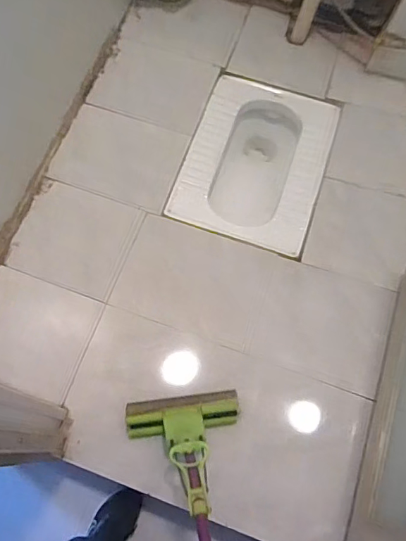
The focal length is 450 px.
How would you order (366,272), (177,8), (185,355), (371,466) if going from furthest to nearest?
(177,8) → (366,272) → (185,355) → (371,466)

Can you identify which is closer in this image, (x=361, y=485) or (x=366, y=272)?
(x=361, y=485)

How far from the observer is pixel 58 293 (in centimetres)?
120.6

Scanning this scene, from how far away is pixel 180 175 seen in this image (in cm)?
139.2

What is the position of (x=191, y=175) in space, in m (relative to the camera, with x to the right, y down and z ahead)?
(-0.040, -0.295, 1.408)

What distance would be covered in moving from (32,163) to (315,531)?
1203mm

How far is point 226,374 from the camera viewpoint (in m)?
1.19

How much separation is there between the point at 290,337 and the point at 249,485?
38.4 centimetres

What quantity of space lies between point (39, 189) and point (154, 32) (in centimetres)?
74.1

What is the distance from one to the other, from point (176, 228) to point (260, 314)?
343 millimetres

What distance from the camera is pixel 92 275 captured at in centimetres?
123.5

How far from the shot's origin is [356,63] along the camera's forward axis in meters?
1.62

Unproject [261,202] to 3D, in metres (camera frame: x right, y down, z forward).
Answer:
(0.175, -0.210, 1.416)

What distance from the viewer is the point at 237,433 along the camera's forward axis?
1137 millimetres

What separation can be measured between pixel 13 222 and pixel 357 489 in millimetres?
1120

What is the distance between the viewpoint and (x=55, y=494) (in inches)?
47.93

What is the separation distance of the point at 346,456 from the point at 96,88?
51.43 inches

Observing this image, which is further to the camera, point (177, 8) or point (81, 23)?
point (177, 8)

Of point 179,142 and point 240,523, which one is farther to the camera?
point 179,142

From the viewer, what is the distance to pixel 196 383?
3.807ft

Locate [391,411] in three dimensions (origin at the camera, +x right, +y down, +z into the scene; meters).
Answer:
(0.427, 0.323, 1.065)

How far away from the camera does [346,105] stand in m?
1.56

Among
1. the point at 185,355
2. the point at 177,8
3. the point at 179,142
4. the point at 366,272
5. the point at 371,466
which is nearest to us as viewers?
the point at 371,466
